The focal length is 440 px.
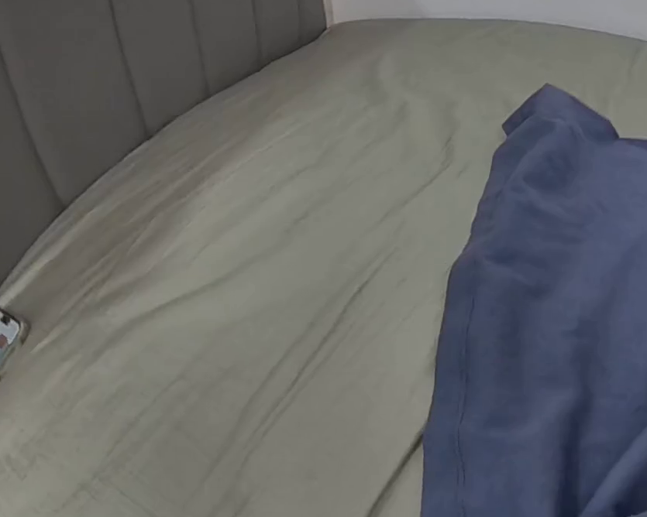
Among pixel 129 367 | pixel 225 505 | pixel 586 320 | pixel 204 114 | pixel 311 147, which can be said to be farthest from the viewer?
pixel 204 114

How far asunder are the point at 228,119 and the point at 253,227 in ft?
0.95

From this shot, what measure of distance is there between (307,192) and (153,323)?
15.7cm

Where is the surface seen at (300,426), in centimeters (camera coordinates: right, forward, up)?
(-1.4, 20.0, -7.7)

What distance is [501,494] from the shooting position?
0.461 ft

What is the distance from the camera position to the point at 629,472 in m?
0.13

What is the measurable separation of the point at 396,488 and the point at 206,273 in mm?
206

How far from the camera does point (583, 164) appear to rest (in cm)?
30.9

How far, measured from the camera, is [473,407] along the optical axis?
17.7 cm

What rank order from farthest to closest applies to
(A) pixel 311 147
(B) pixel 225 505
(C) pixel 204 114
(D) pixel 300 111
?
1. (C) pixel 204 114
2. (D) pixel 300 111
3. (A) pixel 311 147
4. (B) pixel 225 505

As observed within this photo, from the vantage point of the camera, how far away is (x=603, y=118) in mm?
339

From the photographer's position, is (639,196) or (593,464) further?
(639,196)

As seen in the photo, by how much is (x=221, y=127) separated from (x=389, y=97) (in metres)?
0.21

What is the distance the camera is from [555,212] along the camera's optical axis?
26.9 centimetres

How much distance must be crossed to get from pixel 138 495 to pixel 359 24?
1039mm

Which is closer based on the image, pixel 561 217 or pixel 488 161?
pixel 561 217

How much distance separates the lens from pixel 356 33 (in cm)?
89.0

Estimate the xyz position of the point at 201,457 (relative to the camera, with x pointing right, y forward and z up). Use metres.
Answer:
(-0.065, 0.200, -0.091)

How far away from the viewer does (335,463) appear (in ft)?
0.59

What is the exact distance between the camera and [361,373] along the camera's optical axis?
0.21 metres

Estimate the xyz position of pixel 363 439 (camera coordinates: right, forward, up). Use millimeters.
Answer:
(15, 185, -79)

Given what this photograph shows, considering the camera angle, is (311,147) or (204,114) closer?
(311,147)

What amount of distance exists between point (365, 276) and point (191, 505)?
16.1 centimetres
